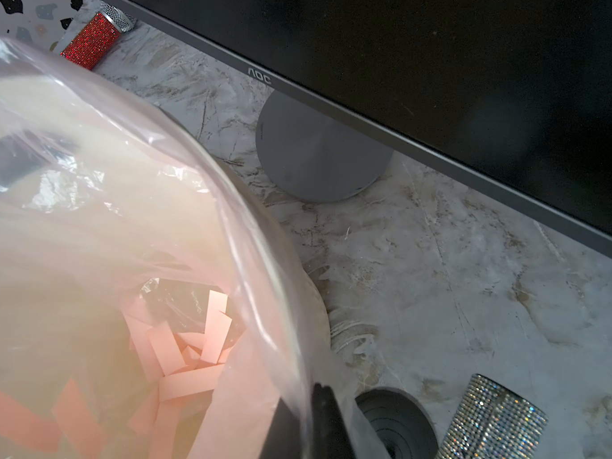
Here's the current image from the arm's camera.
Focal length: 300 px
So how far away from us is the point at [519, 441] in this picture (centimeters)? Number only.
15
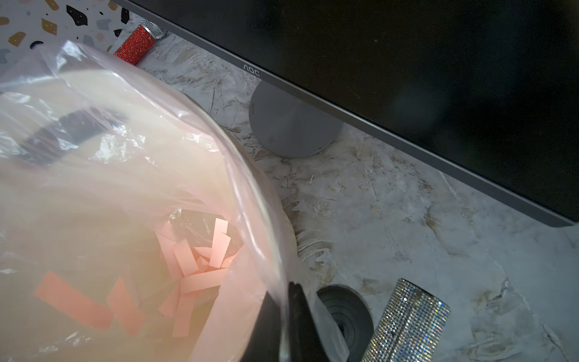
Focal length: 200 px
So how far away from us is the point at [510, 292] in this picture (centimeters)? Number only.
31
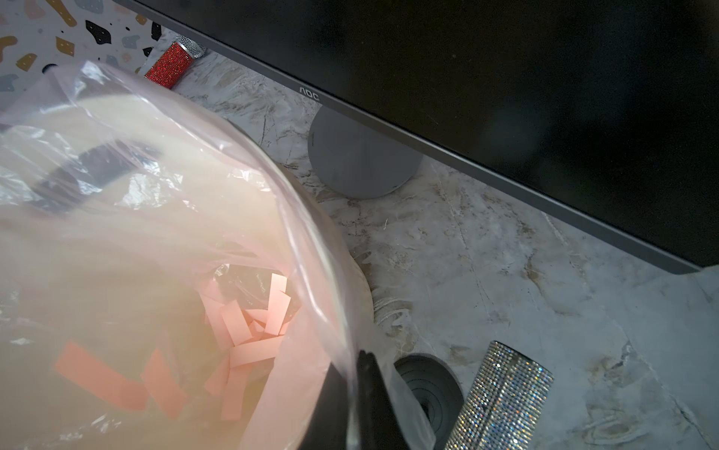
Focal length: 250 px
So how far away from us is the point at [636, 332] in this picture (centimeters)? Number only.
32
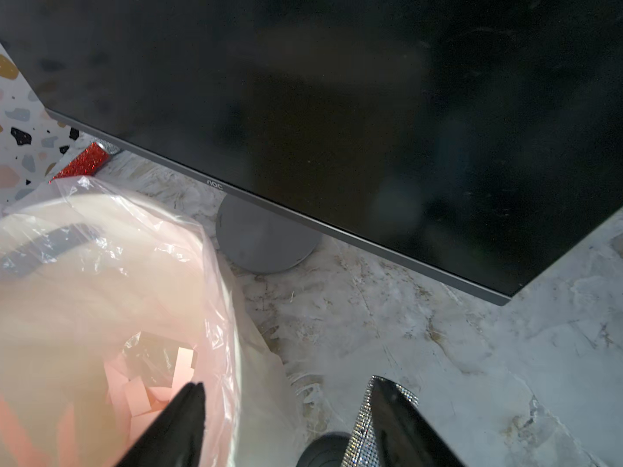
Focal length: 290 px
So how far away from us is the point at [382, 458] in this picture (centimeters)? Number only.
9
